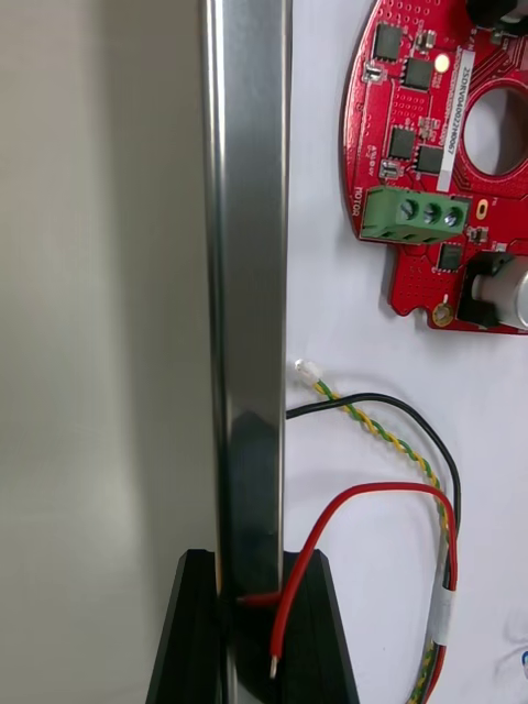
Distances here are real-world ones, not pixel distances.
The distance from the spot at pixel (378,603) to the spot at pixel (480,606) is 6 centimeters.
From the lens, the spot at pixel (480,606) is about 19 centimeters away.
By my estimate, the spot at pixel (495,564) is 19 centimeters from the camera.
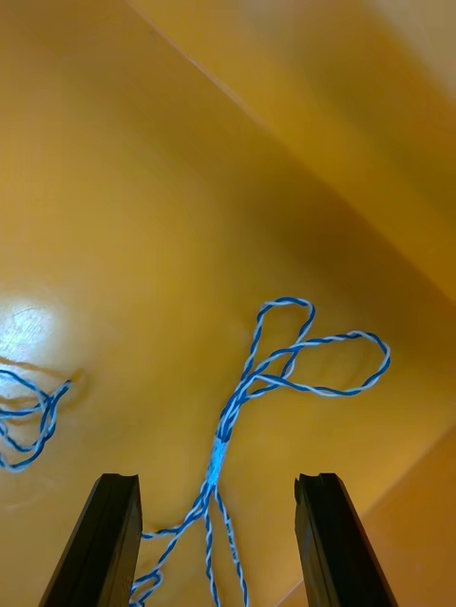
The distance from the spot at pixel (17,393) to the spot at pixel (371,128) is 15 centimeters.
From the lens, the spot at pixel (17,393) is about 13 centimeters away.
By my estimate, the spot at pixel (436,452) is 15 centimeters from the camera.
